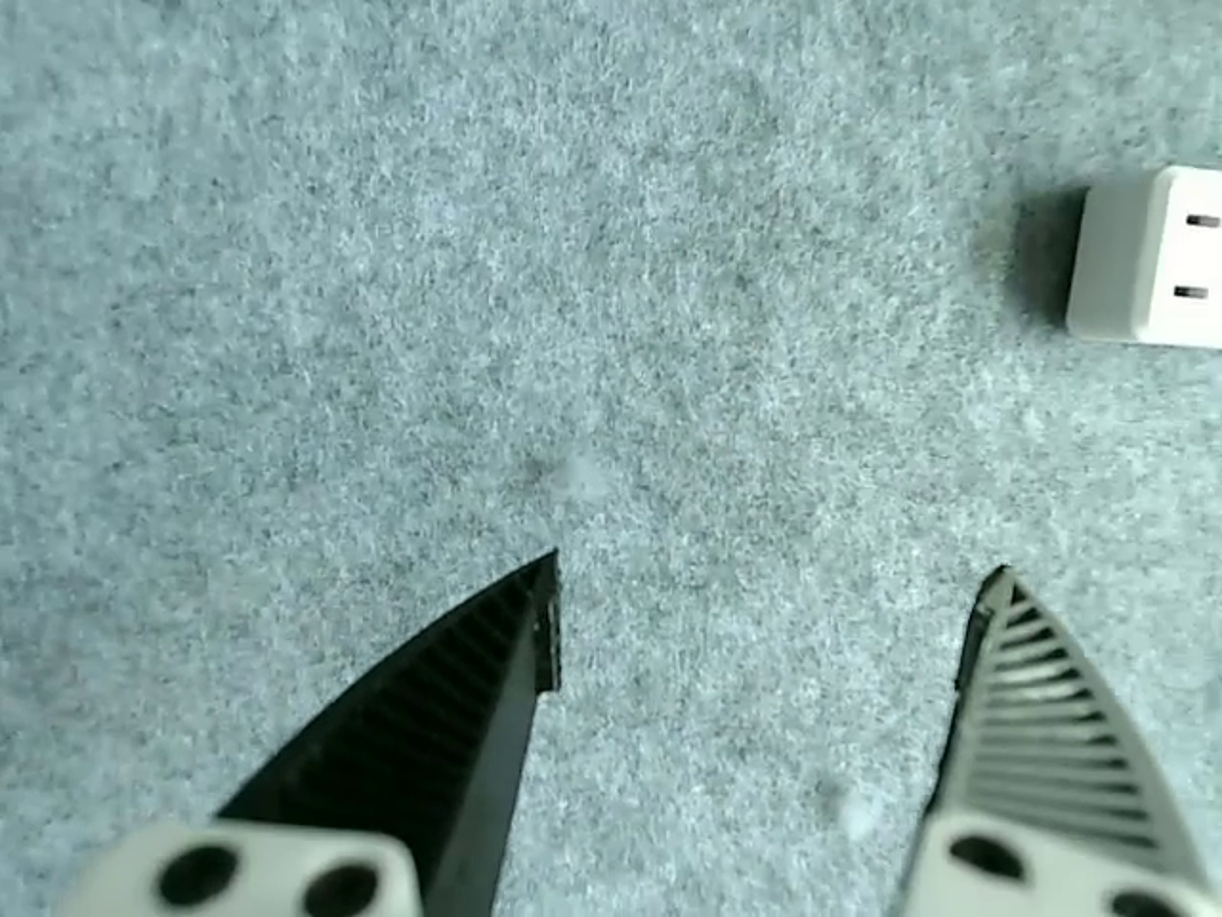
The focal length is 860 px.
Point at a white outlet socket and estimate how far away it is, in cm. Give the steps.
Location: (1150, 258)
Opposite edges: (1143, 172), (1143, 342)
Size in pixels = 342 - 172 = 170 px
Real size: about 2.9 cm
Distance from the camera = focal length * real size / size in pixels = 860 * 2.9 / 170 = 14.7 cm
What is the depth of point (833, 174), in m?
0.157
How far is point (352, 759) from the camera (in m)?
0.086
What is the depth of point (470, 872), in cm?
8.5
